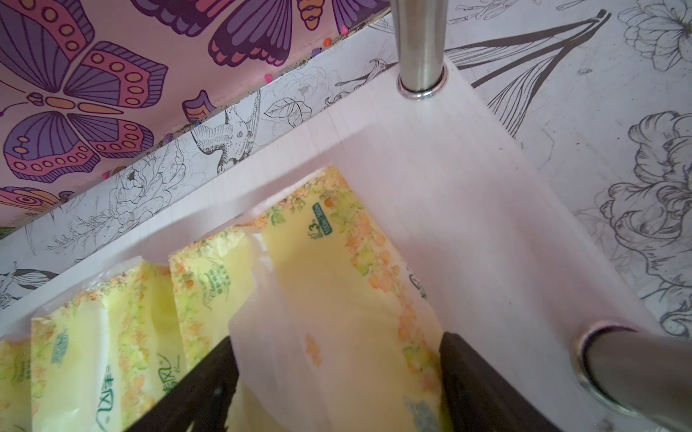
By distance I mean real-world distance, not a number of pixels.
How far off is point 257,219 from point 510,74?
0.231m

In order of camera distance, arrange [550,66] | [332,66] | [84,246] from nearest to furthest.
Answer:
[550,66] < [332,66] < [84,246]

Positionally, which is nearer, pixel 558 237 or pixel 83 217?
pixel 558 237

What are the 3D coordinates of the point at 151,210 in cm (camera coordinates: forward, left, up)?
(31.1, 24.2, 0.2)

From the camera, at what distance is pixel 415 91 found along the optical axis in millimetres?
153

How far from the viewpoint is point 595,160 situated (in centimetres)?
16.9

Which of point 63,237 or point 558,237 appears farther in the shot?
point 63,237

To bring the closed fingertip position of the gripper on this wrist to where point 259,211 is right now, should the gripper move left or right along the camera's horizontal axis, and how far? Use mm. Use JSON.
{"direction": "left", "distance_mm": 45}

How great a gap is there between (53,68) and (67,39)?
0.043 metres

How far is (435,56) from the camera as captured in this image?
13.3 centimetres

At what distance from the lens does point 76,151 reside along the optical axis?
1.178ft

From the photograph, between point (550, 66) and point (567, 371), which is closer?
point (567, 371)

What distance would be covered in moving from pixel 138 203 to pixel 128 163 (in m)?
0.127

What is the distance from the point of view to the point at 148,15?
0.821 ft

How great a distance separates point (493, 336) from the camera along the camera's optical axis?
0.355 ft

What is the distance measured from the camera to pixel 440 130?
14.3 cm

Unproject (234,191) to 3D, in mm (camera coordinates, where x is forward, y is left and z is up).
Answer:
(183, 80, 14)

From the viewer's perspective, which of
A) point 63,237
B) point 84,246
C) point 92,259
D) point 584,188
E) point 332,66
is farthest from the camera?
point 63,237

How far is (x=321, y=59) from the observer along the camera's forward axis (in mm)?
284

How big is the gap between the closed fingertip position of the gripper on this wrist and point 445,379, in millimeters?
41

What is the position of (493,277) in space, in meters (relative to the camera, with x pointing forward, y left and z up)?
(0.114, -0.072, -0.029)

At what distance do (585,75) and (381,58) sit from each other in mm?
169

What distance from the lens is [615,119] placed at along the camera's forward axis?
171 millimetres

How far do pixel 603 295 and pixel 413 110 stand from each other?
12.3 centimetres

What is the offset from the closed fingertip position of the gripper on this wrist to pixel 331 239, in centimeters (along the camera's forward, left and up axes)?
(2.5, 0.5, 3.8)

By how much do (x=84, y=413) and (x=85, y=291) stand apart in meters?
0.062

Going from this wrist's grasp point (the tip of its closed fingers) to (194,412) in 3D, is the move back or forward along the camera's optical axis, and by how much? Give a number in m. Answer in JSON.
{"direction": "back", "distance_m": 0.027}
